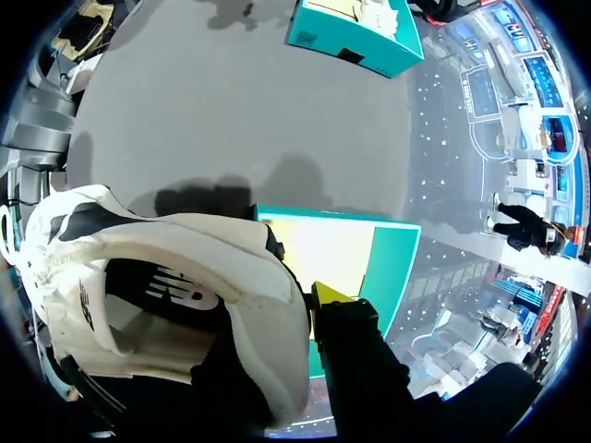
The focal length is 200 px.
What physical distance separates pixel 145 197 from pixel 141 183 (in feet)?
0.105

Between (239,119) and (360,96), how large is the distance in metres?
0.291

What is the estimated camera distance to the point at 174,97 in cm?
30.6

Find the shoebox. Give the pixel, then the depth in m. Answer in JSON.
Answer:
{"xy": [342, 249], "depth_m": 0.436}

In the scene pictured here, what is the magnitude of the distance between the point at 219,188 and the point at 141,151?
209mm

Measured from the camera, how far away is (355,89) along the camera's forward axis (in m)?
0.397

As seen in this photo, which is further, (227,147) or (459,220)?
(459,220)

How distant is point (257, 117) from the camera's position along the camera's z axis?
1.180 feet

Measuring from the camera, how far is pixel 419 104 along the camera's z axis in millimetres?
443

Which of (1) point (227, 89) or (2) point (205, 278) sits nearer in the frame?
(2) point (205, 278)

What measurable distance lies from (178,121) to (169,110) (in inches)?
1.62

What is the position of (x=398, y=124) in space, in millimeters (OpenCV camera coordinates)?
(262, -235, 435)

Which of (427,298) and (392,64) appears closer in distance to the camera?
(392,64)

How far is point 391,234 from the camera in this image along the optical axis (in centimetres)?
39.4

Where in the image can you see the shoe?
[175, 277]

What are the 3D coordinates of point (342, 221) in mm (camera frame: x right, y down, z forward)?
(61, 12, 279)

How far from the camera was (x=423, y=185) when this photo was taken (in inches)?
18.83

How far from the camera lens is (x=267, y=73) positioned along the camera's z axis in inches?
13.66

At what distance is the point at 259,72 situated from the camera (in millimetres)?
343
